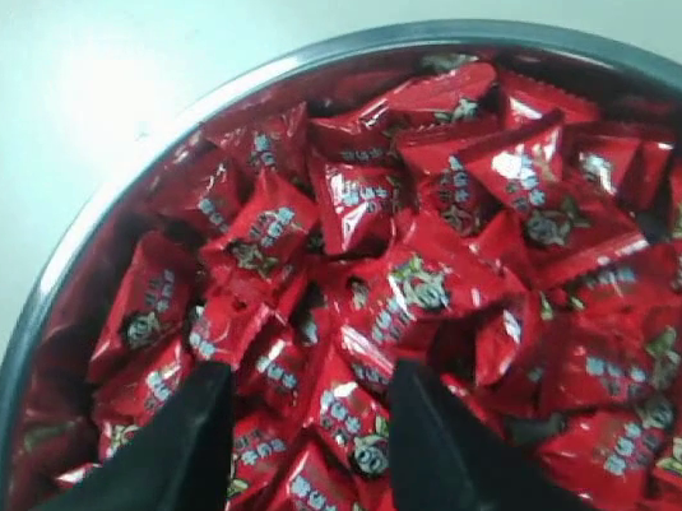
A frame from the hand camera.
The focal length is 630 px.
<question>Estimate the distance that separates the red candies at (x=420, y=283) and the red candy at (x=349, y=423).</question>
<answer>4cm</answer>
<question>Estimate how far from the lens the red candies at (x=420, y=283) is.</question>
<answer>16cm</answer>
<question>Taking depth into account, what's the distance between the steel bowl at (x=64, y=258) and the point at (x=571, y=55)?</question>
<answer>15cm</answer>
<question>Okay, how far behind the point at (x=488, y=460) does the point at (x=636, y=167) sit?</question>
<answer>9cm</answer>
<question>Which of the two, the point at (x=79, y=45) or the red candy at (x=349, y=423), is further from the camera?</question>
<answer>the point at (x=79, y=45)</answer>
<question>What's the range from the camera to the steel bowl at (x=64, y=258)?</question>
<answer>18cm</answer>
